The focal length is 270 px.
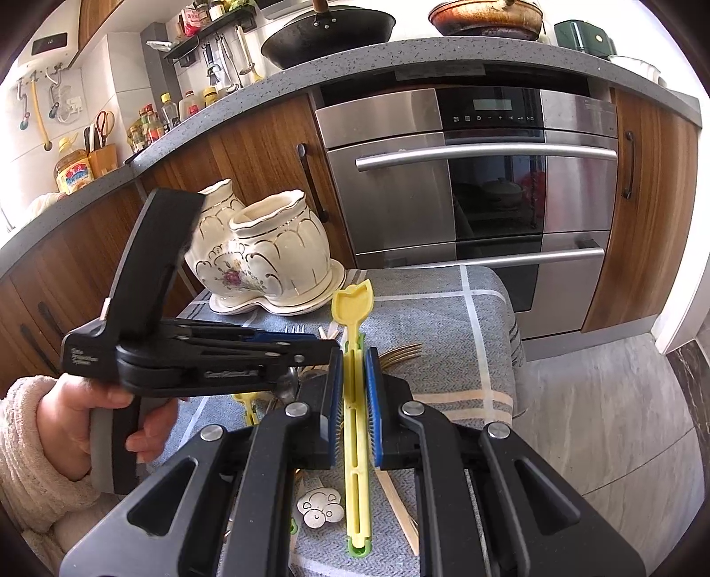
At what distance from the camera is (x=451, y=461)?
5.5cm

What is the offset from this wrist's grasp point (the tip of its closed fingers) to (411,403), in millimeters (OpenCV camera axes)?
(18, -1, -48)

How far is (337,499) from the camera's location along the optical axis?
13.0 centimetres

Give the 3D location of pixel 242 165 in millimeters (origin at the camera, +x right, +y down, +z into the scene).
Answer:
(-209, -240, 452)

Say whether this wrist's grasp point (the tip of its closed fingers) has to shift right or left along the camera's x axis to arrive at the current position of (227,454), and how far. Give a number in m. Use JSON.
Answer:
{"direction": "left", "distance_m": 0.036}

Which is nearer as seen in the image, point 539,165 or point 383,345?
point 383,345

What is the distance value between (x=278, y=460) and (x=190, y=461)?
0.03 m

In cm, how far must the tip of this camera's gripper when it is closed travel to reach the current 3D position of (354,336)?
1.5

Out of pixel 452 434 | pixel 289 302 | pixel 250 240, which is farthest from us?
pixel 289 302

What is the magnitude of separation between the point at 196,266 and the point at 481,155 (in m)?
0.42

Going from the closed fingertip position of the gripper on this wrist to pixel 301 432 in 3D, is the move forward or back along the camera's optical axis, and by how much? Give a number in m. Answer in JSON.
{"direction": "back", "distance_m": 0.057}

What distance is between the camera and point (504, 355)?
19.1 cm

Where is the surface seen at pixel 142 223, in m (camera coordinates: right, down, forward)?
(-0.100, -0.032, 0.100)

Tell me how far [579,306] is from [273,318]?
71.3cm

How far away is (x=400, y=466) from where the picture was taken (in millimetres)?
66

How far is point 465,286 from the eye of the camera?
0.26 meters

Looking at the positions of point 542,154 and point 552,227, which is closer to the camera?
point 542,154

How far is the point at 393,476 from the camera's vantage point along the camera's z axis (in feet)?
0.46

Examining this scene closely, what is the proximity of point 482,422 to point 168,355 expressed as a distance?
182 millimetres

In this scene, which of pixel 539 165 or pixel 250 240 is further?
pixel 539 165

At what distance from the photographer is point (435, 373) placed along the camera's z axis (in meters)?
0.20

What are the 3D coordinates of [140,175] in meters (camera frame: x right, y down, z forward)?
(-0.513, -0.280, 0.472)

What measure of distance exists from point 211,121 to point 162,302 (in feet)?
1.43

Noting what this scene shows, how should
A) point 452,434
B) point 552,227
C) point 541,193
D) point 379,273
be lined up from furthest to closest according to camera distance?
point 552,227 → point 541,193 → point 379,273 → point 452,434

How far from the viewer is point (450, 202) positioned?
0.45 meters

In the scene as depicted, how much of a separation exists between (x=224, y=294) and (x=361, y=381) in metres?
0.23

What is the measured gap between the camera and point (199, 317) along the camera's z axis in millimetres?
345
